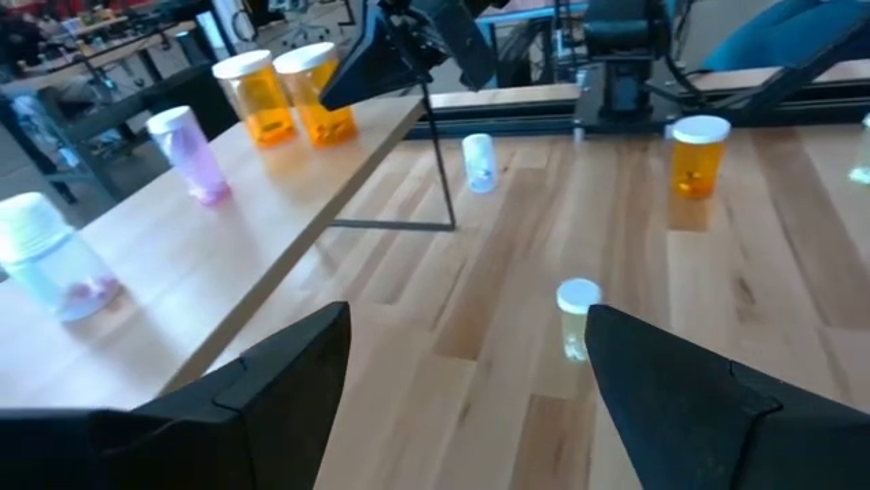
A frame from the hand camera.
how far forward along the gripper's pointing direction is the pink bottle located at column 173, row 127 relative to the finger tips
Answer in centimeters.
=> Still 18.9 cm.
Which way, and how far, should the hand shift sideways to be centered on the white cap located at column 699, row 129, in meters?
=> Just about 0.231 m right.
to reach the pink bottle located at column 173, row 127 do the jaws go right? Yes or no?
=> No.
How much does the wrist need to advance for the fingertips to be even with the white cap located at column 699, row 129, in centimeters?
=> Around 32.2 cm forward.
